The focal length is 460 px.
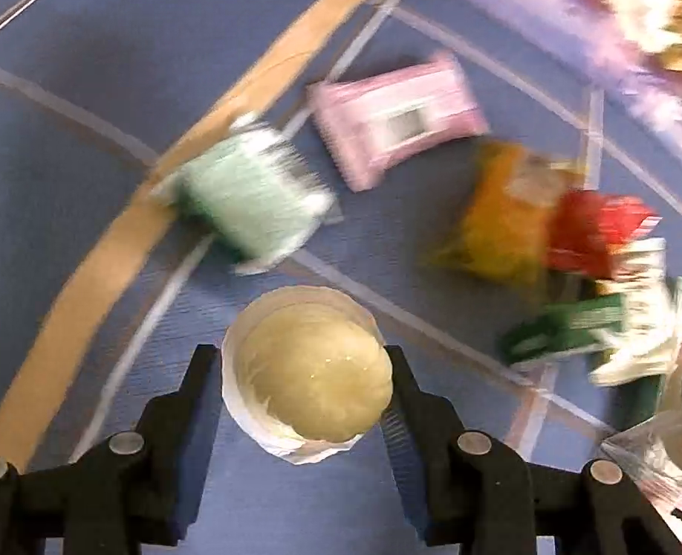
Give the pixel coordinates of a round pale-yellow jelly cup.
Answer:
(308,376)

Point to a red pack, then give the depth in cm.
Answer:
(594,225), 21.9 cm

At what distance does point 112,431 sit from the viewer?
0.169 meters

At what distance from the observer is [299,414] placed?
0.087 meters

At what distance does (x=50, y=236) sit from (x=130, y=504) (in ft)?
0.563

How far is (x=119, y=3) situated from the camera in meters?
0.244

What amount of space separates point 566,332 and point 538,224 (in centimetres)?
5.5

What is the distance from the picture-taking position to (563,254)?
0.766ft

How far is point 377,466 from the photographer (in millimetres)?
195

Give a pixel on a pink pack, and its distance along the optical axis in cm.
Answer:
(397, 117), 22.4 cm

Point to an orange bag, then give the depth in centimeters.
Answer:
(498, 222), 21.0 centimeters

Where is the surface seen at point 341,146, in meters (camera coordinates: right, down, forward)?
(0.001, -0.067, 0.227)

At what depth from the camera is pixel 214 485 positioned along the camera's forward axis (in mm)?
174

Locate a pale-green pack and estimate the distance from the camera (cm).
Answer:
(256,199), 19.5 cm

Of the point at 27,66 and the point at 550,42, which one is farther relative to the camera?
the point at 550,42

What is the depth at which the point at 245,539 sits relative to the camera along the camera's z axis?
0.170 meters

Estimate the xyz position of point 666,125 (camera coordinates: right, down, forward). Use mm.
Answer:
(312, -132, 332)

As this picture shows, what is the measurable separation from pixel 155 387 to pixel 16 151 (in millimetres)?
150

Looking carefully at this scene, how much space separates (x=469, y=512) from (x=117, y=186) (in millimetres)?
208

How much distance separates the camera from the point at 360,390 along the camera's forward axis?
0.295 feet

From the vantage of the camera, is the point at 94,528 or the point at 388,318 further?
the point at 388,318

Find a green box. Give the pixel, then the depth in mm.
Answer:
(572,333), 198 mm

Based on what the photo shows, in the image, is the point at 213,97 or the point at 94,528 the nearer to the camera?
the point at 94,528
